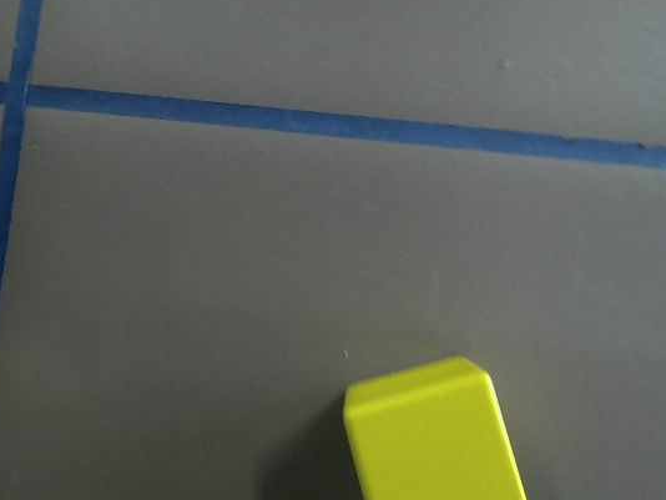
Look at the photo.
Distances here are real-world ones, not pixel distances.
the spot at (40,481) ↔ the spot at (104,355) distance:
6 cm
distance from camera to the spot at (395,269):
24 cm
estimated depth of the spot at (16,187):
25 cm
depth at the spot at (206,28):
25 cm
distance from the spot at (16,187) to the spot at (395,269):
16 cm
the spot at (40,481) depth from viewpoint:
24 cm
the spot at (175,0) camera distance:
25 cm
